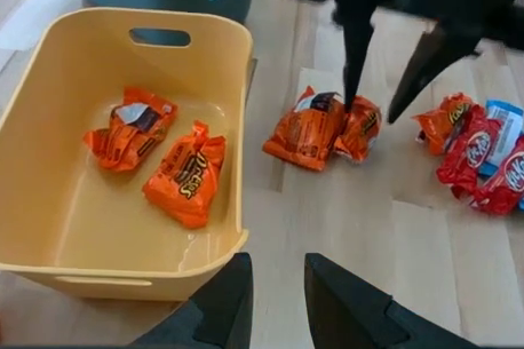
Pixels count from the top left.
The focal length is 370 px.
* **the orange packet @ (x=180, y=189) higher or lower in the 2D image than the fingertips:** Higher.
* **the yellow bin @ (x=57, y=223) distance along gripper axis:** 13.9 centimetres.
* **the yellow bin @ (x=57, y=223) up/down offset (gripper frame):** Down 4.5 centimetres.
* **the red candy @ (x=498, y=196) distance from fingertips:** 25.0 centimetres.
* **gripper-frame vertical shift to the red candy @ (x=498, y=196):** Down 3.4 centimetres.
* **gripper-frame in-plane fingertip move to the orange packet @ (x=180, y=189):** Left 5.6 centimetres, then down 2.3 centimetres.
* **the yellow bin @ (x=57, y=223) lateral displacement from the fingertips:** Left 14.1 centimetres.
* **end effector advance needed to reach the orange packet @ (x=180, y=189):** 14.8 centimetres.
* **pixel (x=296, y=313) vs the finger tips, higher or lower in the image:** Lower.
